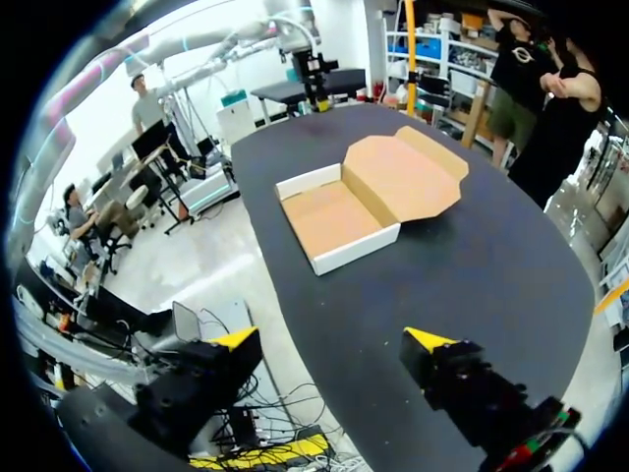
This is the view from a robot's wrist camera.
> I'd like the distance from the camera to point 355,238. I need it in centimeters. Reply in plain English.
The estimated depth of point 355,238 from the camera is 33.7 centimeters.
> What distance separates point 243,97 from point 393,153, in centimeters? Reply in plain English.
The distance from point 243,97 to point 393,153 is 274.9 centimeters.
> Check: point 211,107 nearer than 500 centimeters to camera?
Yes.
